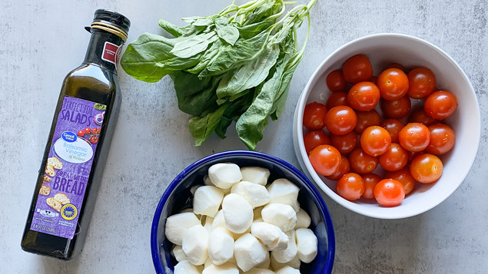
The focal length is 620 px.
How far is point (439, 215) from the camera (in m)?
0.589
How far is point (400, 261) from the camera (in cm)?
58.8
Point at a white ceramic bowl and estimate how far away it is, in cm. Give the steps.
Pixel: (457, 121)
Edges: (360, 38), (442, 201)
Size in pixels = sqrt((442 - 360)^2 + (201 - 38)^2) = 182 px
Actual size: about 15.7 cm
Depth = focal length * actual size / size in pixels = 620 * 15.7 / 182 = 53.5 cm
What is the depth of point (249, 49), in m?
0.515
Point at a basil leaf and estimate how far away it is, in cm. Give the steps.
Pixel: (260, 110)
Edges: (244, 143), (283, 58)
Size in pixels = sqrt((283 - 244)^2 + (143 - 58)^2) = 94 px
Actual size: about 7.8 cm
Depth = focal length * actual size / size in pixels = 620 * 7.8 / 94 = 51.4 cm
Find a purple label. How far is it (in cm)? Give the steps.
Pixel: (68, 166)
Edges: (51, 234), (84, 100)
Size in pixels = sqrt((84 - 51)^2 + (234 - 100)^2) = 138 px
Actual size: about 11.9 cm
Depth = focal length * actual size / size in pixels = 620 * 11.9 / 138 = 53.5 cm
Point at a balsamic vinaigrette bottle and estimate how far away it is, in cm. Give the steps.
Pixel: (77, 145)
Edges: (49, 255), (111, 11)
Size in pixels = sqrt((111 - 49)^2 + (255 - 11)^2) = 252 px
Actual size: about 21.8 cm
Depth = focal length * actual size / size in pixels = 620 * 21.8 / 252 = 53.6 cm
